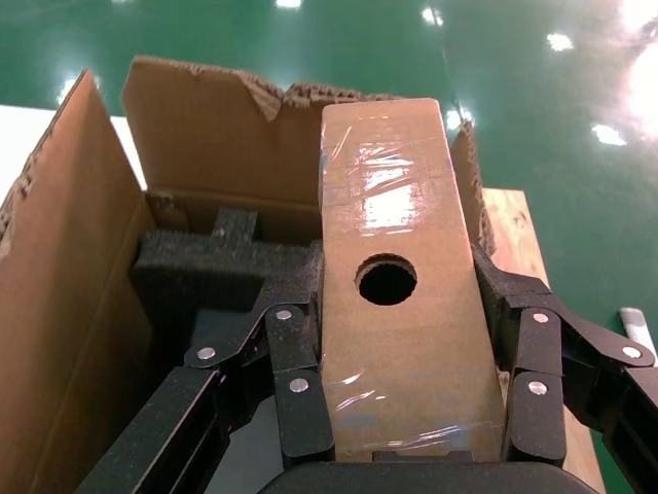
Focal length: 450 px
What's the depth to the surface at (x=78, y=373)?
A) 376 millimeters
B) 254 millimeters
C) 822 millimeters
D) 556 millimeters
A
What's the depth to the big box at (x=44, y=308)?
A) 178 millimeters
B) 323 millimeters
B
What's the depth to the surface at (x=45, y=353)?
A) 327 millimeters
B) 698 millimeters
A
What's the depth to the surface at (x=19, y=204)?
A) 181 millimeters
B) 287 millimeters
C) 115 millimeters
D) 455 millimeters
B
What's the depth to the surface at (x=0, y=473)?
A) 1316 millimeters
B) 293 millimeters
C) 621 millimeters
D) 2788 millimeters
B
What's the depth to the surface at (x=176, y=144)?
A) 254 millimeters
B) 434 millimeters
B
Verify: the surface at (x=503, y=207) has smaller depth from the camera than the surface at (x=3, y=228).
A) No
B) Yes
A
